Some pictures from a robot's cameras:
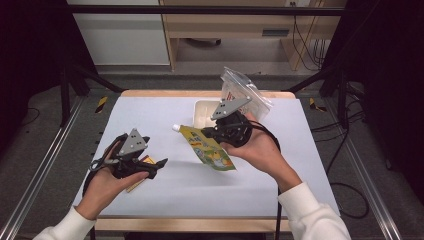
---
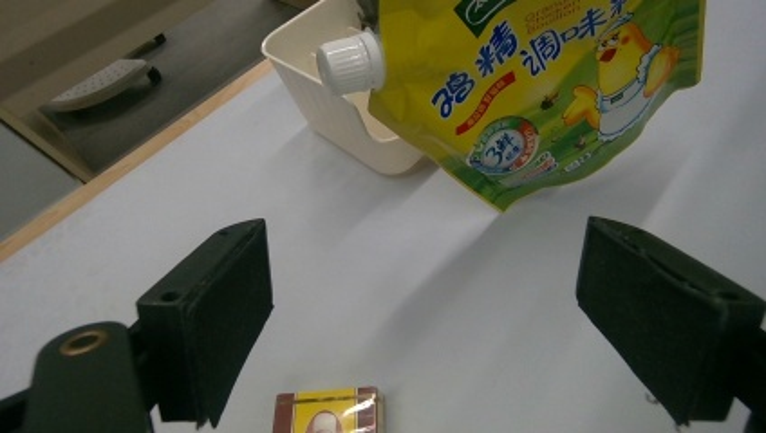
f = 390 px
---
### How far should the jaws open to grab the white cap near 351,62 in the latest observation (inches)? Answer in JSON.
{"result_in": 0.9}

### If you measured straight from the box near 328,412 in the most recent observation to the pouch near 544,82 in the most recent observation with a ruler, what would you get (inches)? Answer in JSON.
{"result_in": 7.9}

